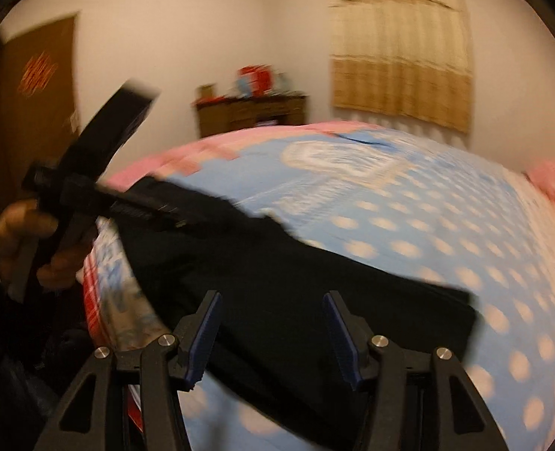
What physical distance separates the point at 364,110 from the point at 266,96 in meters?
1.119

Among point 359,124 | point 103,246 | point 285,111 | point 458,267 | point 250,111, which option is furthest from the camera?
point 285,111

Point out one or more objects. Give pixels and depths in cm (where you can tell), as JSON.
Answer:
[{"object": "wooden dresser", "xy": [250, 112], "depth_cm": 224.4}, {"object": "pants", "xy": [306, 296]}, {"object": "brown door", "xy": [32, 101]}]

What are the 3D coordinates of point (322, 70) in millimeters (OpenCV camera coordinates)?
(576, -1932, 2364)

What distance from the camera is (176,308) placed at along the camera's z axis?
7.56 inches

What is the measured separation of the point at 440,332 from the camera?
0.125 meters

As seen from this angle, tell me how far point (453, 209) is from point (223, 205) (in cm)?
39.3

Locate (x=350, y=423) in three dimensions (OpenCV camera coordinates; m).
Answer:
(0.040, 0.104, 0.084)

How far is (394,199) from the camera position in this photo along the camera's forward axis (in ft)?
1.207

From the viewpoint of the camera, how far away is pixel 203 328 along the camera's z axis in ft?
0.267

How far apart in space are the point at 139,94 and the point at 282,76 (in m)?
3.273

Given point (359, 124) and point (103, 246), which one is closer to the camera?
point (103, 246)

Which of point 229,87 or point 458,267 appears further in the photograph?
point 229,87

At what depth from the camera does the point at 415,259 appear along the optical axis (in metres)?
0.226

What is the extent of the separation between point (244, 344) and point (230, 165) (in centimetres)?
46.8

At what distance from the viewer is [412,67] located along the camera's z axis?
1.612 m

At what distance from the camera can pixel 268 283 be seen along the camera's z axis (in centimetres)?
18.8

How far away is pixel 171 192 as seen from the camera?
1.186 ft
